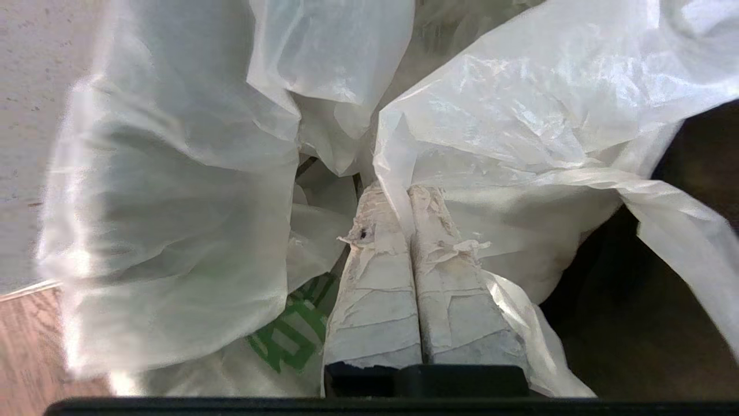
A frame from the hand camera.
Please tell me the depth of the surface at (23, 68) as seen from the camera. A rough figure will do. 32 centimeters
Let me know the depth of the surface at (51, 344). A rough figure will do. 50 centimeters
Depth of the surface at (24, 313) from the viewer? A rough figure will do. 50 centimeters
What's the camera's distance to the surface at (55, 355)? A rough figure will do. 50 centimeters
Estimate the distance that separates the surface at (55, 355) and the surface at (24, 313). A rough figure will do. 7 centimeters
